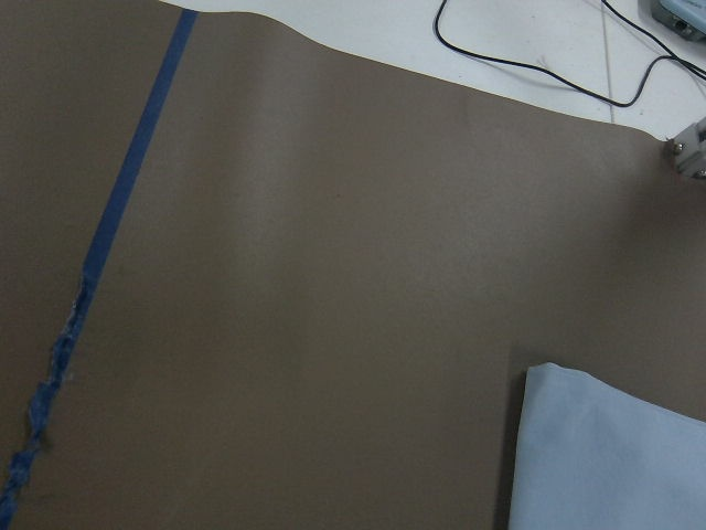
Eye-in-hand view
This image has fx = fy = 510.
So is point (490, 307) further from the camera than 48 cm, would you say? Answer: No
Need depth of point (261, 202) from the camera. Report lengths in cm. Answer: That's 30.6 cm.
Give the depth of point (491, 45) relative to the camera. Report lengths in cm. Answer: 55.9 cm, roughly.
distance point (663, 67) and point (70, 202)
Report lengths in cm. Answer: approx 65.1 cm
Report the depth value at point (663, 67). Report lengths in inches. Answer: Close to 23.9 in.
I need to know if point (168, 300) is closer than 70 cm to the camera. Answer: Yes
